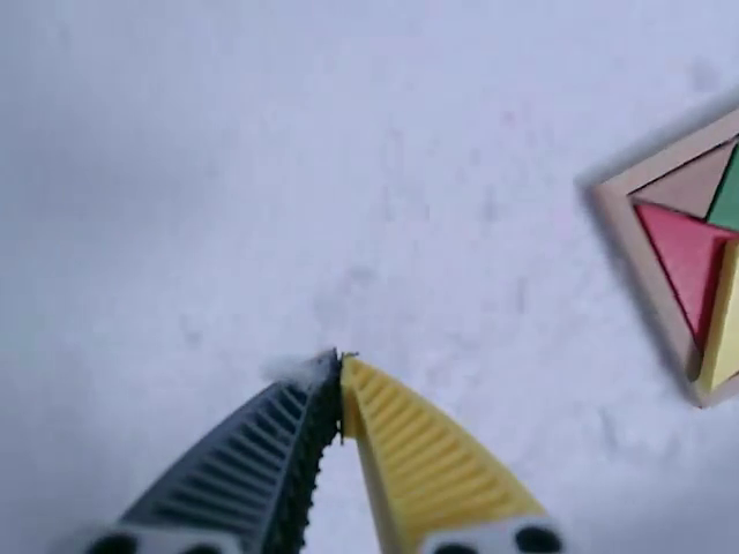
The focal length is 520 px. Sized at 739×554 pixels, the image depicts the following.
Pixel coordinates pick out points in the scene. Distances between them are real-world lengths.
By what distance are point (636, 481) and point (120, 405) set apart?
0.843 ft

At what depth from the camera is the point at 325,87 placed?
220mm

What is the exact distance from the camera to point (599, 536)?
26.8 centimetres

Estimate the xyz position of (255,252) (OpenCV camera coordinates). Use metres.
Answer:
(-0.051, -0.012, 0.235)

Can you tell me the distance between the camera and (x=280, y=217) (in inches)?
9.12

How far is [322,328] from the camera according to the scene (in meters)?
0.244

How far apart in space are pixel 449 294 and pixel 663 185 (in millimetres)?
104

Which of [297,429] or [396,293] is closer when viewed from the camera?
[297,429]

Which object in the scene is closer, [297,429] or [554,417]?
[297,429]

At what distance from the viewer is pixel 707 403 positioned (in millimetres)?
249

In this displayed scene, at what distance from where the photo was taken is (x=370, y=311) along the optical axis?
242 mm

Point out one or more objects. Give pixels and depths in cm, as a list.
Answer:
- tray [652, 276]: 23.7 cm
- red triangle [684, 260]: 23.4 cm

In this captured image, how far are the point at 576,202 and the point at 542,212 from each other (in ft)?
0.052

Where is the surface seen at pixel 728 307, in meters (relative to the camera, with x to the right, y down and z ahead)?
(0.162, 0.013, 0.235)

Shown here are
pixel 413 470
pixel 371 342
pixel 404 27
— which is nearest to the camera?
pixel 413 470

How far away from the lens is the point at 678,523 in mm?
268

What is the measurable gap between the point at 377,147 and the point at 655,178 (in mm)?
122

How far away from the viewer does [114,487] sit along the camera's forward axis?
262 mm
